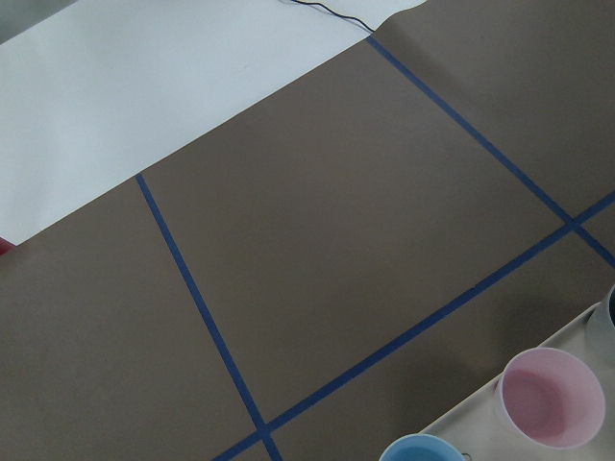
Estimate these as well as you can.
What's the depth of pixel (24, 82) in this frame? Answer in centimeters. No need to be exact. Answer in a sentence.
From where the picture was taken, pixel (24, 82) is about 95cm away.

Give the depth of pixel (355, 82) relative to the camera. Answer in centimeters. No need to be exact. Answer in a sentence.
The camera is separated from pixel (355, 82) by 64cm.

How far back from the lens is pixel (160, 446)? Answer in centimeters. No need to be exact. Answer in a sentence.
Pixel (160, 446) appears at a camera distance of 47cm.

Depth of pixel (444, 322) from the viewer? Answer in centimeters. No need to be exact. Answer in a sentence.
In this image, the depth of pixel (444, 322) is roughly 47cm.

